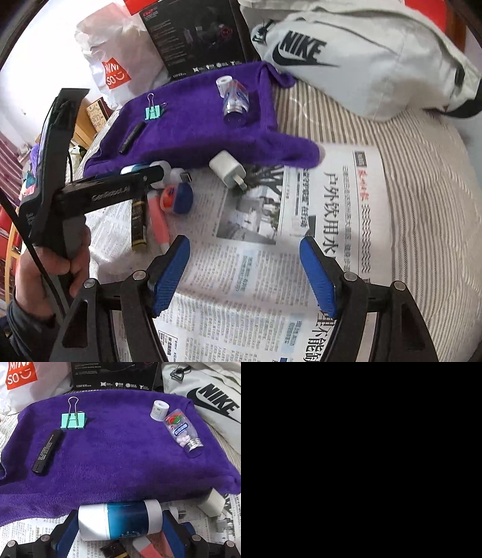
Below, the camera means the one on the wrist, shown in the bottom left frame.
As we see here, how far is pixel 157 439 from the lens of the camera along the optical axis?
0.198 metres

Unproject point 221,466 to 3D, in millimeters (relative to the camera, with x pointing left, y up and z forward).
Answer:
(-150, -3, 148)

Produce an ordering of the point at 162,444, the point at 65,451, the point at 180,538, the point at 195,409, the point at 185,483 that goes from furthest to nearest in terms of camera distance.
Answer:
the point at 195,409 → the point at 162,444 → the point at 65,451 → the point at 185,483 → the point at 180,538

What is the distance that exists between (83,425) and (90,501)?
0.442 feet

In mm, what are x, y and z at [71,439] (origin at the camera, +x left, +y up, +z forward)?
(74, 34, 187)

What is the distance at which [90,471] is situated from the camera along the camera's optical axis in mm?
156

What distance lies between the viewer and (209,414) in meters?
0.230

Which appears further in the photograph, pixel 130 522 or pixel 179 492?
pixel 179 492

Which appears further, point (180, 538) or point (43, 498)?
point (43, 498)

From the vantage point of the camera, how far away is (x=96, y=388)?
0.992ft

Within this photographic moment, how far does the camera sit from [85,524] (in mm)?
94

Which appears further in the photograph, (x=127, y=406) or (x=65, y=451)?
(x=127, y=406)

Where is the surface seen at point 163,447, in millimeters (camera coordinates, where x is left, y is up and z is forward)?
(-65, 19, 188)

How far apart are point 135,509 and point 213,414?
0.274 metres

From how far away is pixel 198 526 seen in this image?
12.4 centimetres

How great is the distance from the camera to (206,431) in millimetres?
185

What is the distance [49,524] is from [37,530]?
19 millimetres

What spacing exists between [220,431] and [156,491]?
256mm

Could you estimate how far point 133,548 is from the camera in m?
0.110

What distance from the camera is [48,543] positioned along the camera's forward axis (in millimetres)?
58

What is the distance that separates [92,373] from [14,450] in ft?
0.815

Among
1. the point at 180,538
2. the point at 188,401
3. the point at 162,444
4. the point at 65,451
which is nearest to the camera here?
the point at 180,538

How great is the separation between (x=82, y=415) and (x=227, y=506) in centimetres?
27.4
